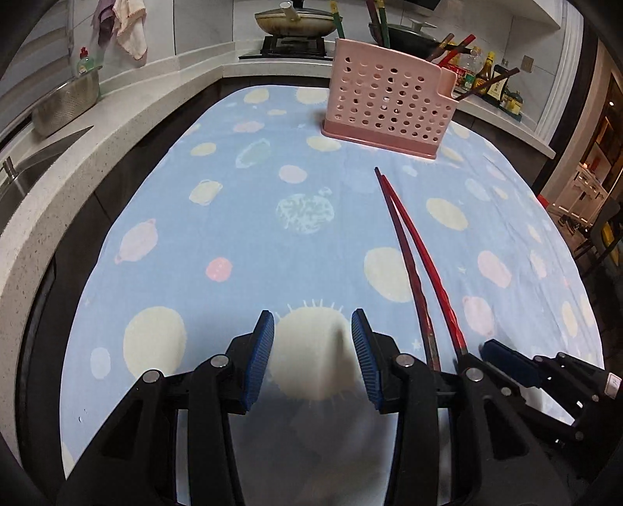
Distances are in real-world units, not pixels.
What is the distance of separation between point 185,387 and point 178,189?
20.4 cm

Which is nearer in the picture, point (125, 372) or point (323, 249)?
point (125, 372)

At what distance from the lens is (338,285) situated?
16.8cm

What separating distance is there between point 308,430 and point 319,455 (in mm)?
18

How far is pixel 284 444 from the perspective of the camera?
0.102m

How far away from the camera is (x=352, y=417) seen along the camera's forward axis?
11.5 cm

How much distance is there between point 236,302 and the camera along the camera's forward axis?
0.152 meters

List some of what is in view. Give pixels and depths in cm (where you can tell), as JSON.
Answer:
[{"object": "pink perforated utensil holder", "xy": [389, 104], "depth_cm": 26.0}, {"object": "cloth-covered table", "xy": [175, 241], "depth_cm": 17.4}, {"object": "stone counter", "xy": [97, 129]}, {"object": "metal colander", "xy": [65, 104]}]

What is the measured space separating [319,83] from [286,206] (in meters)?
0.527

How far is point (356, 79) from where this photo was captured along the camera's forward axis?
0.789 ft

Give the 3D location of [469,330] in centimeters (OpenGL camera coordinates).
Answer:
(12.4, -6.1, -15.2)

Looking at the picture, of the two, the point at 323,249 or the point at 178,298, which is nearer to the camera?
the point at 178,298

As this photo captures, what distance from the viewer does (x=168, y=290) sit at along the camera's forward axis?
14.9 cm

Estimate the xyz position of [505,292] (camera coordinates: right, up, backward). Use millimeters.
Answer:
(190, -39, -175)

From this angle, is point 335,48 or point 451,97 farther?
point 451,97

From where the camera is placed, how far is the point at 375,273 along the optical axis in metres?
0.178

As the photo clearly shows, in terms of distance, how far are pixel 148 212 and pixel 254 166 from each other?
0.400 feet

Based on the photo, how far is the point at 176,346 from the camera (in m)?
0.127
